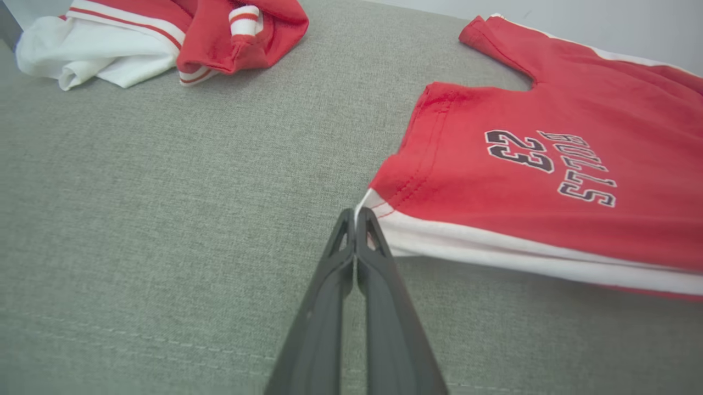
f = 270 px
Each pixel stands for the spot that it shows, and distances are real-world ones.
Tell me the distance between pixel (455,103) and pixel (557,325).
0.150 meters

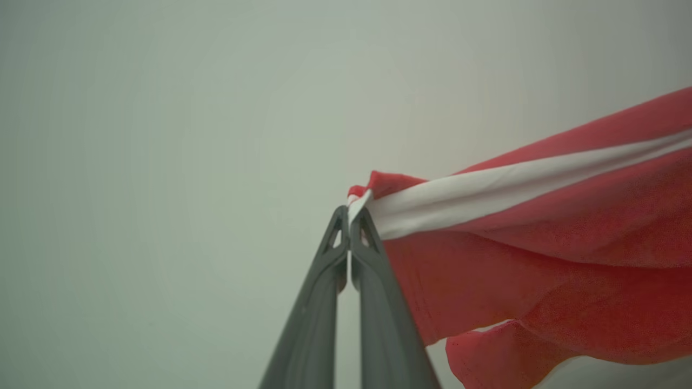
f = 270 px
Tell me the distance between pixel (159,45) and pixel (505,140).
0.542 meters

